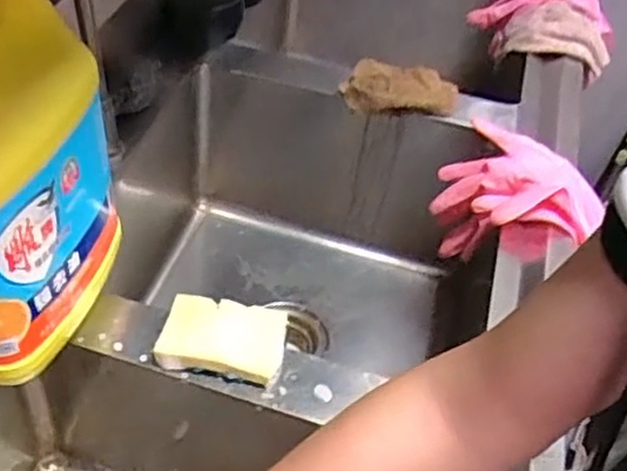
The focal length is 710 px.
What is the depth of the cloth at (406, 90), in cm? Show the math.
Edge pixels: (341, 83), (458, 101)
Actual size ≈ 15.0 cm
Apparent size = √((458 - 341)² + (101 - 83)²) = 118 px
Depth = focal length · actual size / apparent size = 710 · 15.0 / 118 = 90.3 cm
